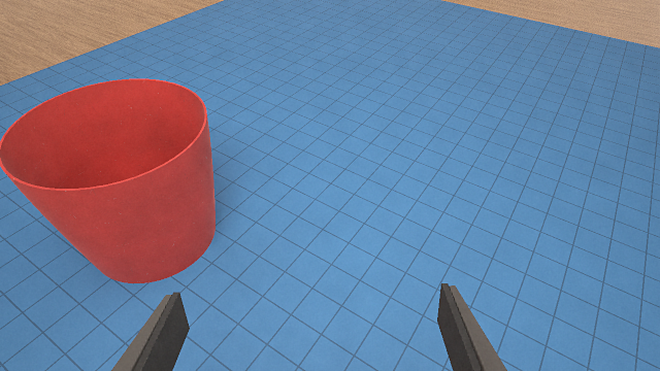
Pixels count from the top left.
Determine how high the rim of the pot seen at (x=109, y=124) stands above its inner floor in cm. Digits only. 11.0
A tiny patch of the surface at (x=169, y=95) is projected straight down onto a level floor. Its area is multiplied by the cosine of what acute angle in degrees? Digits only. 86
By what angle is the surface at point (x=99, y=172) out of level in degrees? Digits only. 82
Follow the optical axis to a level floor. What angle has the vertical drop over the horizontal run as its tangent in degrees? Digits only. 43
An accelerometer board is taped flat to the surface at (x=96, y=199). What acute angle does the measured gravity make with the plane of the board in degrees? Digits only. 4
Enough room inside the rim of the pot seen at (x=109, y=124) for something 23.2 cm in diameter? no
